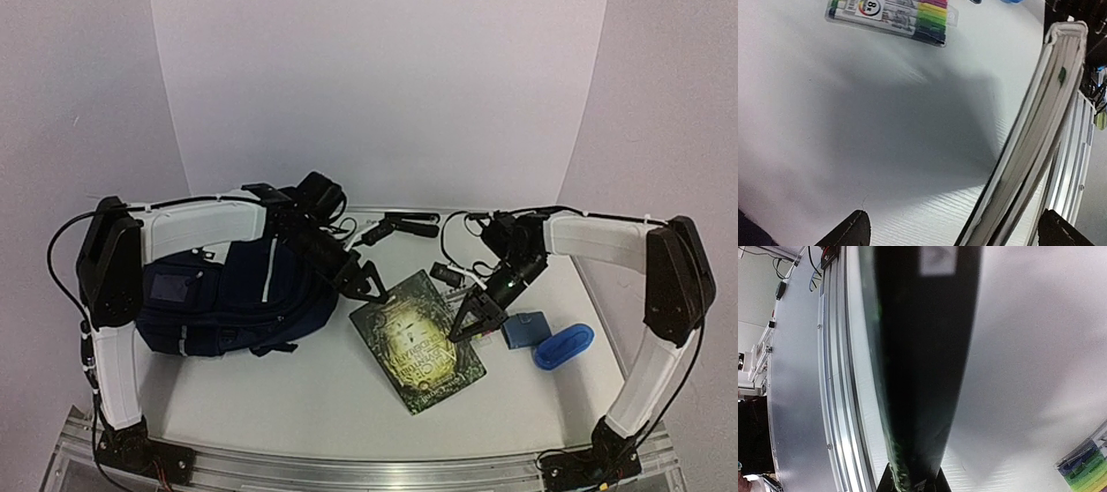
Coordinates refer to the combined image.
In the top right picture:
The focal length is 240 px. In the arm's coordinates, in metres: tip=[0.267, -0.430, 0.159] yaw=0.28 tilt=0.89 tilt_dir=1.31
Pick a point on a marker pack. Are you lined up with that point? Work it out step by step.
Marker pack: at (893, 1)
Spot straight below the gripper: (876, 190)
Error right in the picture ≈ -0.006 m, after correcting for the viewing angle (in raw pixels, the point is right of the landing spot)
Error up in the picture ≈ 0.206 m
Picture right, in the arm's axes = (cos(yaw), sin(yaw)) = (cos(0.28), sin(0.28)) = (0.961, 0.276)
Picture up, in the arm's axes = (-sin(yaw), cos(yaw)) = (-0.276, 0.961)
Move = error right × picture right + error up × picture up = -0.006 × (0.961, 0.276) + 0.206 × (-0.276, 0.961) = (-0.063, 0.196) m
New position = tip + move = (0.267, -0.430) + (-0.063, 0.196) = (0.204, -0.234) m
Distance to move = √((-0.063)² + 0.196²) = 0.206 m
Lined up (within 0.02 m)? 0.206 ≥ 0.02, so no
